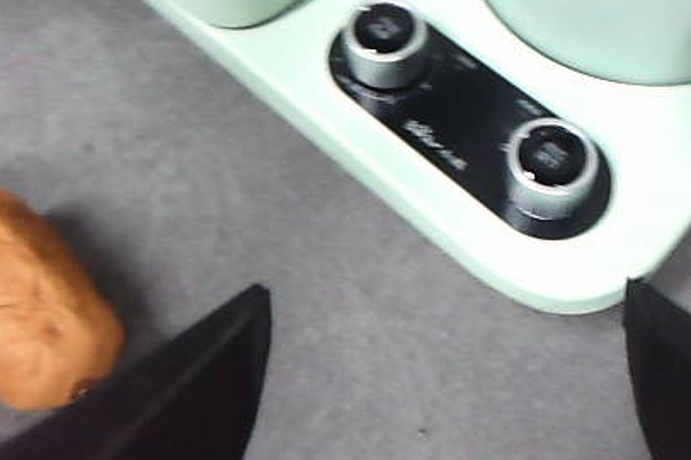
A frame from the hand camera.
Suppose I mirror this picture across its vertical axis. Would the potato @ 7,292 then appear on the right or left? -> right
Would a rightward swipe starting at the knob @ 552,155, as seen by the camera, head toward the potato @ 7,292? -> no
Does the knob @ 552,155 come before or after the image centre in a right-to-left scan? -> before
